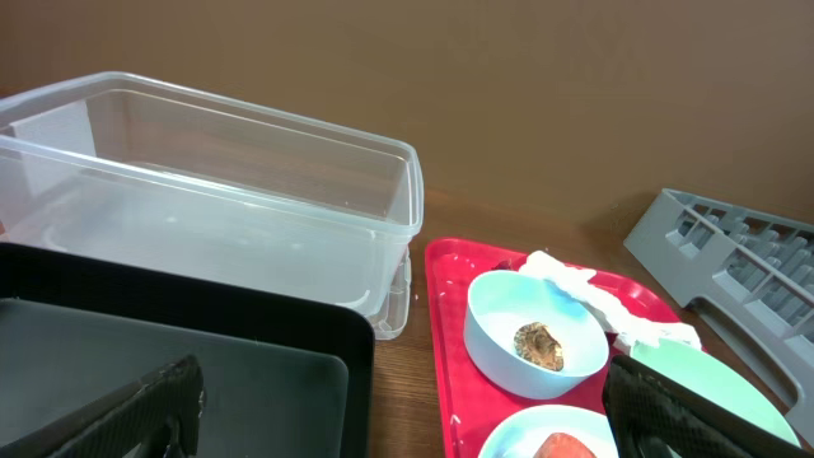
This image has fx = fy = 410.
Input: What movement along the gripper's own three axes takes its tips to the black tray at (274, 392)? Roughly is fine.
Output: 86mm left, 140mm down and 123mm forward, gripper frame.
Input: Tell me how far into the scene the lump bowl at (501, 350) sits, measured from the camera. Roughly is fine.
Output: The depth is 296mm.
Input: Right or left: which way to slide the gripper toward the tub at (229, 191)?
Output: Left, I think.
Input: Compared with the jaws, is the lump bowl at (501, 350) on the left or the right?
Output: Looks like right.
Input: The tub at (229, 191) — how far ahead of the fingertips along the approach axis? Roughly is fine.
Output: Approximately 184mm.
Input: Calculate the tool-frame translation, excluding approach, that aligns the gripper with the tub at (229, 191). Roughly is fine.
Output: Go 117mm left and 24mm down.
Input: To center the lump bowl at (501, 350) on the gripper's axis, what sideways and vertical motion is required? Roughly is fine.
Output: Shift 68mm right and 135mm down.
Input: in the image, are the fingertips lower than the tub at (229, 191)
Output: Yes.
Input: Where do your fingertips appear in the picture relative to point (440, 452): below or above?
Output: In the picture, the fingertips are above point (440, 452).
